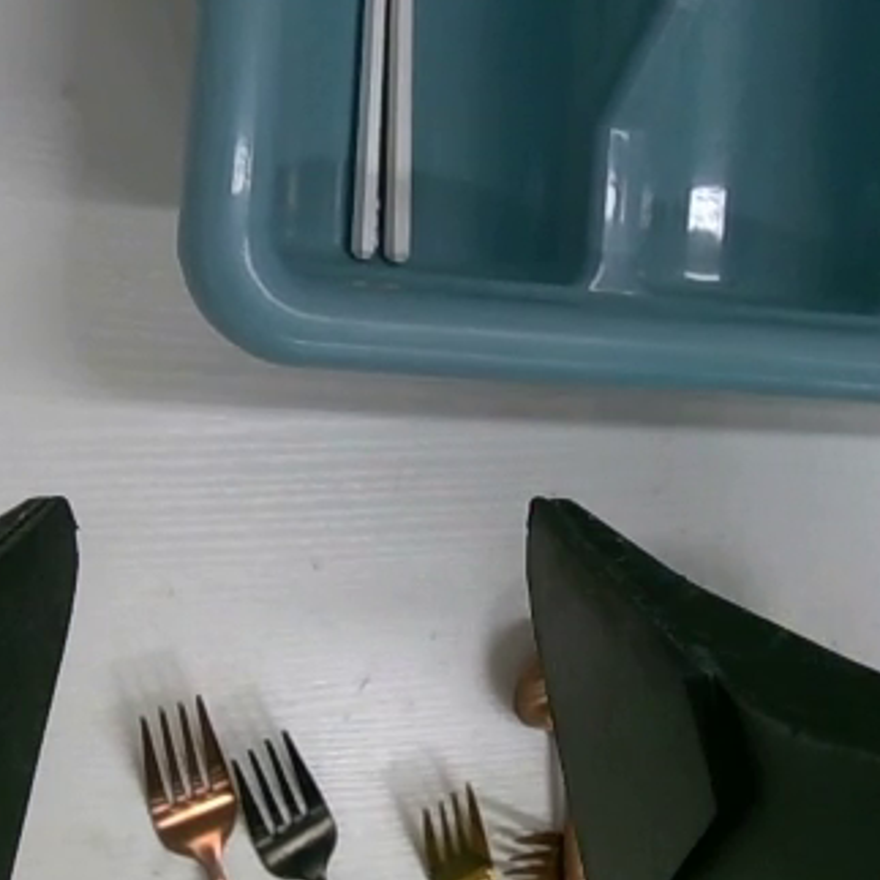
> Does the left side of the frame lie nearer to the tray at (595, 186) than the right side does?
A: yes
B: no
B
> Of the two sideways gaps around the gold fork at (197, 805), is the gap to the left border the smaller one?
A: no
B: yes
B
